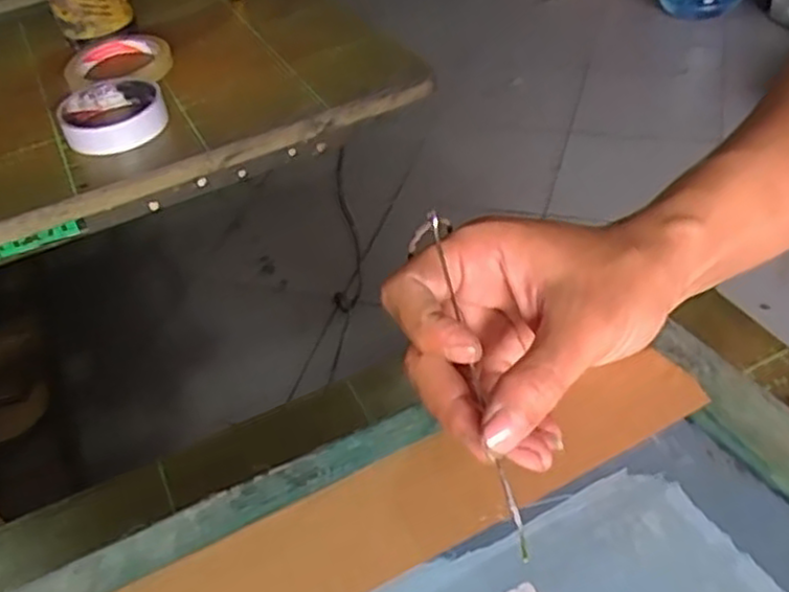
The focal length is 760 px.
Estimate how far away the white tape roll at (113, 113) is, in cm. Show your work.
Edges: (56, 117), (169, 117)
Actual size ≈ 9.1 cm
Apparent size = 169 - 56 = 113 px
Depth = focal length · actual size / apparent size = 760 · 9.1 / 113 = 61.2 cm
